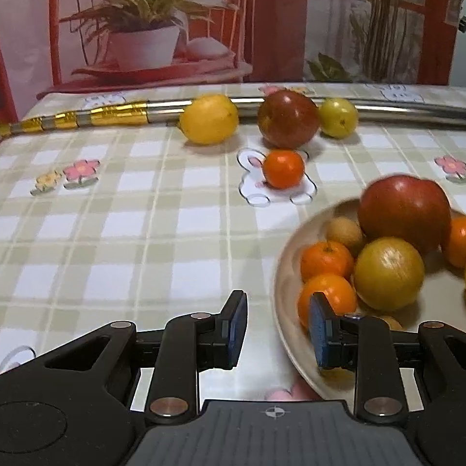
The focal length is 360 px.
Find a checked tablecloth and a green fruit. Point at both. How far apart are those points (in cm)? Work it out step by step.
Checked tablecloth: at (137, 225), depth ≈ 28.7 cm
Green fruit: at (337, 117), depth ≈ 38.7 cm
Offset across the image ≈ 21.7 cm
Depth offset = 38.7 - 28.7 = 10.0 cm
Distance = √(offset across the image² + depth offset²) = √(21.7² + 10.0²) = 23.9 cm
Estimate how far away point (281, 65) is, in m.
0.74
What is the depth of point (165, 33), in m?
0.64
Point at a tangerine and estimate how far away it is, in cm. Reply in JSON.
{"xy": [283, 168], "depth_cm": 31.6}
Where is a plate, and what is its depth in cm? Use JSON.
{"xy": [286, 274], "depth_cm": 23.1}
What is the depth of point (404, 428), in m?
0.06
